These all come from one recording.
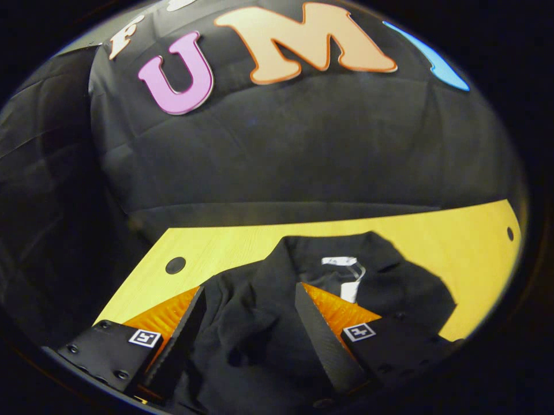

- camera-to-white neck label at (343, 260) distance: 27.4 centimeters.
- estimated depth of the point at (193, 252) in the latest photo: 37.7 centimeters.
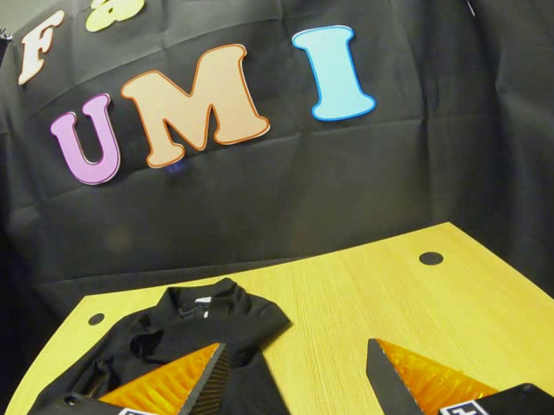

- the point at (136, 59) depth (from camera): 67.8 centimeters.
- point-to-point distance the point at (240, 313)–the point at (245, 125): 51.0 centimeters.
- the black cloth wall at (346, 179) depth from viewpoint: 74.6 centimeters.
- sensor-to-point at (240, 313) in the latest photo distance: 50.4 centimeters.
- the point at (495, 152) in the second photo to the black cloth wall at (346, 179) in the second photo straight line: 46.9 centimeters.
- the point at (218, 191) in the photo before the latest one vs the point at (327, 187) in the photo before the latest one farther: The point at (218, 191) in the photo before the latest one.
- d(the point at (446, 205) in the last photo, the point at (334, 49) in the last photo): 56.6 centimeters.
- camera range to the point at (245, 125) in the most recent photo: 73.0 centimeters.
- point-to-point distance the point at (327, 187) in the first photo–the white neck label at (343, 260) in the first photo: 25.3 centimeters.
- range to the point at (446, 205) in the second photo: 73.4 centimeters.
